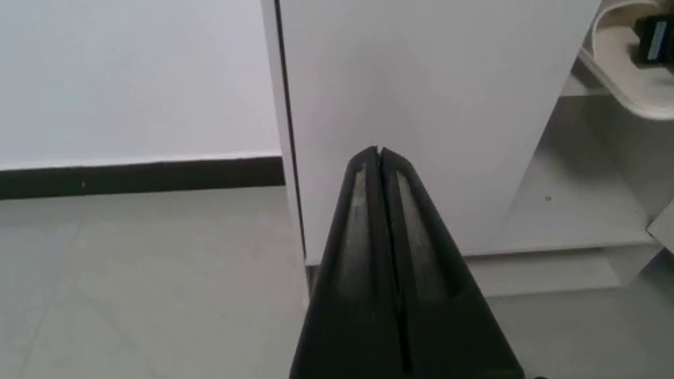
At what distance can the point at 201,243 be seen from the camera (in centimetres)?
61.6

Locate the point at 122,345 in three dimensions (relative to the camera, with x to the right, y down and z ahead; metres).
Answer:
(-0.263, 0.191, 0.535)

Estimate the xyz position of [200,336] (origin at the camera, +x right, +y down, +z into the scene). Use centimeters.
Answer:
(-16.9, 18.1, 54.2)

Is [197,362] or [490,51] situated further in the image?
[197,362]

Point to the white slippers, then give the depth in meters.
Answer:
(643, 74), 0.343 meters

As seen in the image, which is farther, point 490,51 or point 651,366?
point 651,366

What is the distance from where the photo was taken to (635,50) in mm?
358

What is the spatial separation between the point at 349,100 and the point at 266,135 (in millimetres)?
323

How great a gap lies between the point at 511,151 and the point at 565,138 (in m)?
0.279

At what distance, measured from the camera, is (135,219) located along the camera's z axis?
63.8 cm

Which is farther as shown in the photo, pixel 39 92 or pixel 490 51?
pixel 39 92

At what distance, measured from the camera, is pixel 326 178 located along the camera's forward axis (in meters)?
0.363

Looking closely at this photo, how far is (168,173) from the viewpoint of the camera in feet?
2.091

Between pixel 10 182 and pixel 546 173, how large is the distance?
742 mm

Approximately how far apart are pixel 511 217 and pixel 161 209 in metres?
0.483

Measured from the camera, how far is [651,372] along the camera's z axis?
0.525 meters

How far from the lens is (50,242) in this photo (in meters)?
0.617

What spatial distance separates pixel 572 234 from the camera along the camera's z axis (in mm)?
500
